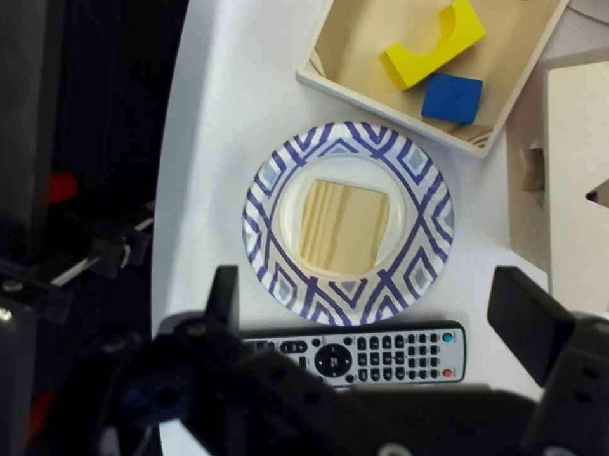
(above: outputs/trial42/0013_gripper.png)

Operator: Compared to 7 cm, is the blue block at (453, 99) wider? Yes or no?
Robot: no
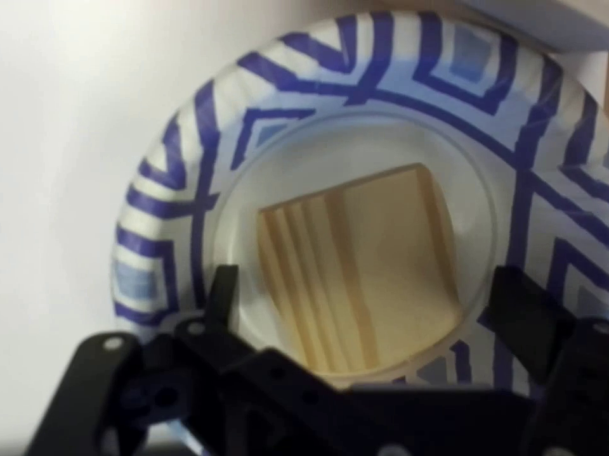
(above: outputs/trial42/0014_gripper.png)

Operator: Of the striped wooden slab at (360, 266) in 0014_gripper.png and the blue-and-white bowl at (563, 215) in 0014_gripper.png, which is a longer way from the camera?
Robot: Of the striped wooden slab at (360, 266) in 0014_gripper.png and the blue-and-white bowl at (563, 215) in 0014_gripper.png, the one with the larger depth is the striped wooden slab.
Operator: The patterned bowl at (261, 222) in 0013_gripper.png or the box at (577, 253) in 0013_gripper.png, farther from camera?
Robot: Checking the patterned bowl at (261, 222) in 0013_gripper.png against the box at (577, 253) in 0013_gripper.png, the farther from the camera turns out to be the patterned bowl.
